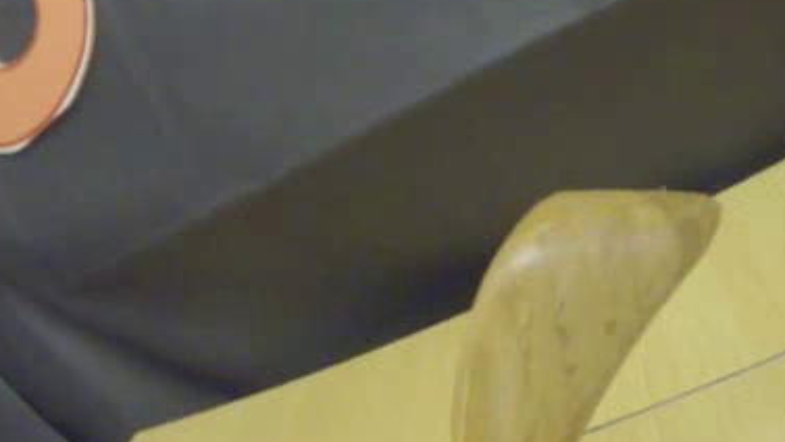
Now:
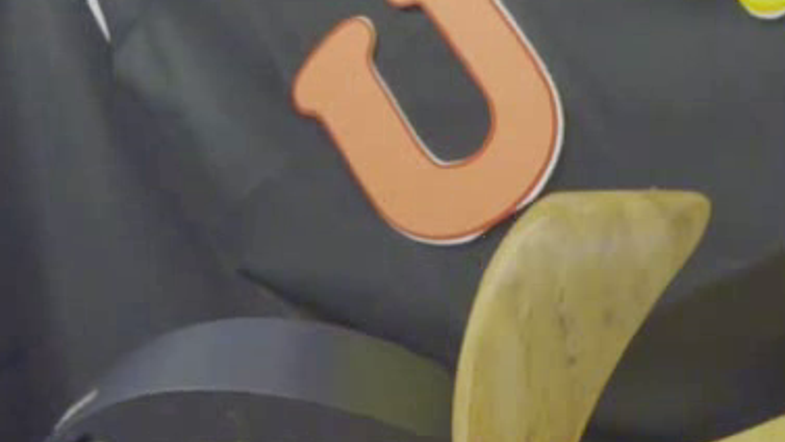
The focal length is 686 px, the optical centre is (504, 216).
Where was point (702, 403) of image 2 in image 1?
[248, 333]
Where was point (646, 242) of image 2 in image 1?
moved
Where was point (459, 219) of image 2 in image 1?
[12, 125]
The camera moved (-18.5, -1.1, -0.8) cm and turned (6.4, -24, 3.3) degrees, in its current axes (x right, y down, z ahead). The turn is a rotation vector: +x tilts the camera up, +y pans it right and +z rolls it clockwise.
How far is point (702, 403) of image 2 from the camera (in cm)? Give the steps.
Same point in image 1: (248, 333)
Lens distortion: too large to triangulate
Depth ~ 71.3 cm
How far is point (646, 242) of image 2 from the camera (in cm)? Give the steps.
Same point in image 1: it moved, so can't triangulate
Depth ~ 9.7 cm
